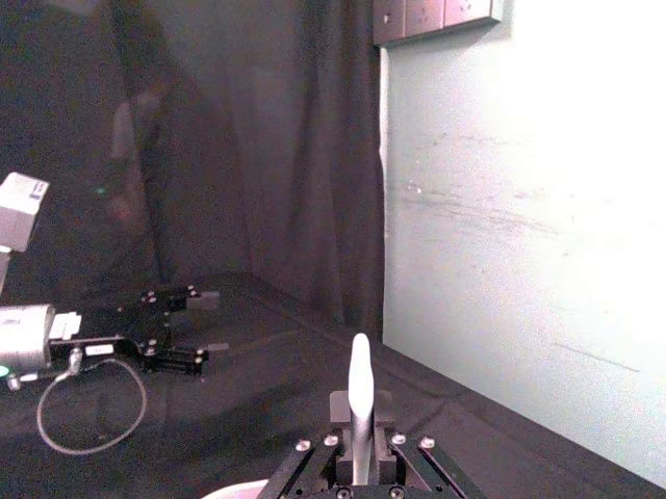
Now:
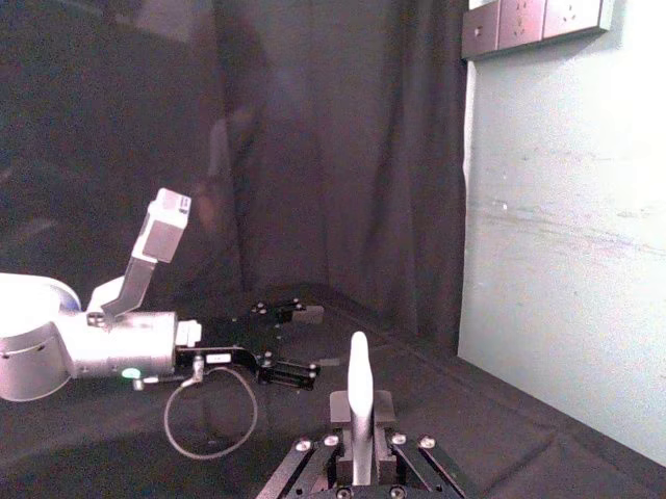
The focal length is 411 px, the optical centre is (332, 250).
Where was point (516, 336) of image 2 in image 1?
[434, 314]
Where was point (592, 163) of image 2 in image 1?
[492, 147]
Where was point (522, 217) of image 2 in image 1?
[435, 200]
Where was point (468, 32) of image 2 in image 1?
[378, 19]
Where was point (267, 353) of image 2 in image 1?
[152, 342]
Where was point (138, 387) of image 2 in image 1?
[15, 386]
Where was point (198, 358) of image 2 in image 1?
[75, 350]
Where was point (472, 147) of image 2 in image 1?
[388, 132]
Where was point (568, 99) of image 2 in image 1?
[470, 86]
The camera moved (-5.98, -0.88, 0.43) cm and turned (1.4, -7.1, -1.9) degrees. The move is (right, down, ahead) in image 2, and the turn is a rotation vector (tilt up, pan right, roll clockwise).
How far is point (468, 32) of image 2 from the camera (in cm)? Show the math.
Match in image 1: (378, 19)
Lens distortion: small
Corrected for the turn = (378, 19) rotated by (-1.4, 7.1, 1.9) degrees = (437, 29)
Disparity in x = 437 - 468 = -31 px
Pixels from centre = 437 - 332 = 105 px
Depth = (focal length × move right - pixels from centre × move ahead) / disparity = (411 × (-5.98) - 105 × 0.43) / (-31) = (-2457.78 - 45.15) / (-31) = -2502.93 / (-31) = 80.7 cm
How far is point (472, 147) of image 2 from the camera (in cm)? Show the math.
Match in image 1: (388, 132)
Lens distortion: small
Corrected for the turn = (388, 132) rotated by (-1.4, 7.1, 1.9) degrees = (444, 143)
Disparity in x = 444 - 472 = -28 px
Pixels from centre = 444 - 332 = 112 px
Depth = (focal length × move right - pixels from centre × move ahead) / disparity = (411 × (-5.98) - 112 × 0.43) / (-28) = (-2457.78 - 48.16) / (-28) = -2505.94 / (-28) = 89.5 cm
